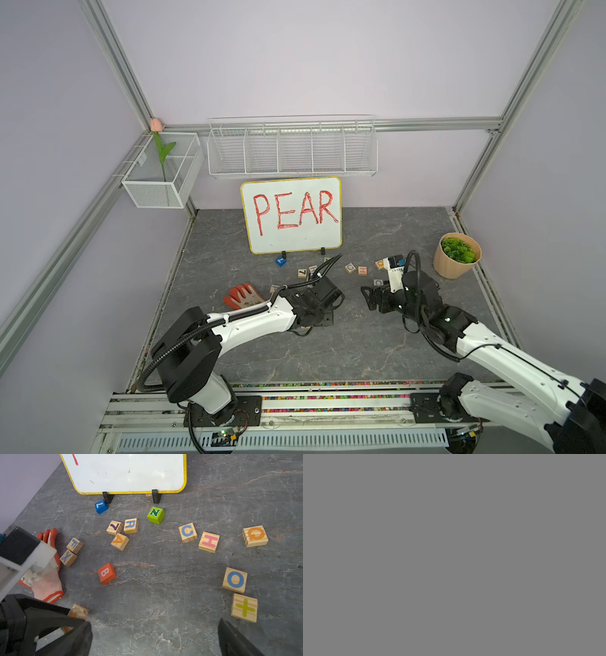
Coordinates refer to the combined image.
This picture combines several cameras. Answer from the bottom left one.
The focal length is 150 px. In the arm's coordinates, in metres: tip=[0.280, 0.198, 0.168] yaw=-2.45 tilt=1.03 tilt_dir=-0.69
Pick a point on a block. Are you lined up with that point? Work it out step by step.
Block: pixel (120, 541)
Where the gripper would land if lowered vertically: (185, 636)
Gap right in the image: about -0.125 m
Gap up in the image: about 0.172 m
Image right, in the arm's axes = (cos(yaw), sin(yaw)) = (cos(-2.45), sin(-2.45)) = (-0.770, -0.638)
Image up, in the arm's axes = (-sin(yaw), cos(yaw)) = (0.638, -0.770)
Move = gap right * image right + gap up * image up = -0.125 * (-0.770, -0.638) + 0.172 * (0.638, -0.770) = (0.206, -0.053) m
Target = tip + move = (0.280, 0.198) + (0.206, -0.053) = (0.486, 0.145) m
Length of the move = sqrt(0.206^2 + (-0.053)^2) = 0.213 m
Lined up (within 0.02 m)? 0.213 >= 0.02, so no
